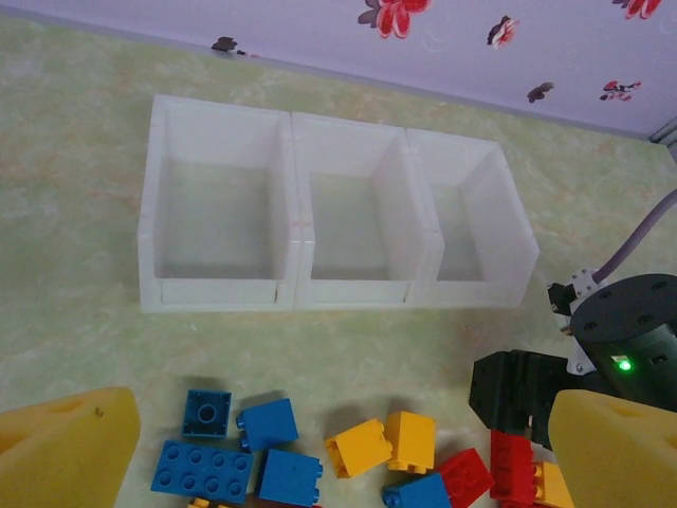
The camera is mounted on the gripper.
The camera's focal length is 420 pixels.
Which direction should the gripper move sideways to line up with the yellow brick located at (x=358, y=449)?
right

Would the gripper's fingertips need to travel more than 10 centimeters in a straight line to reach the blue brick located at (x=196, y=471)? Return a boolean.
true

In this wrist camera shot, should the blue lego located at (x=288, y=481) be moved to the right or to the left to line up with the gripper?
right

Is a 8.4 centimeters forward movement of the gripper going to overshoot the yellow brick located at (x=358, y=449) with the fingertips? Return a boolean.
false

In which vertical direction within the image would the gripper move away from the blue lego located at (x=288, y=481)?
up

